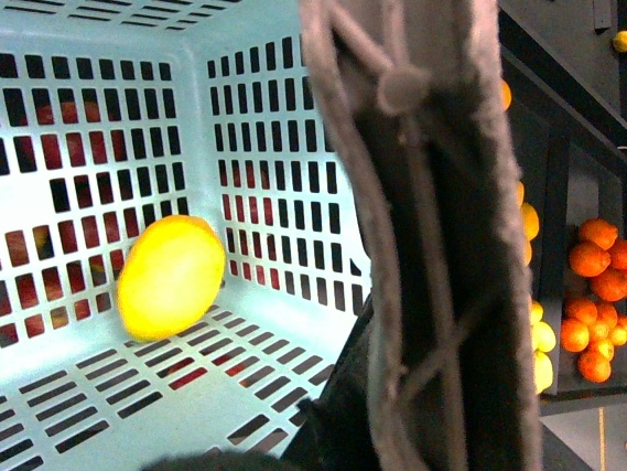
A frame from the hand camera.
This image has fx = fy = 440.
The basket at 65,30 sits 26.1cm from the camera.
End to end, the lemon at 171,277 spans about 9.0cm.
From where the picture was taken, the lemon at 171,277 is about 28.5cm away.
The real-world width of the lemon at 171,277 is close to 6.4cm.
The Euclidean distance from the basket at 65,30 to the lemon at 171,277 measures 16.2cm.
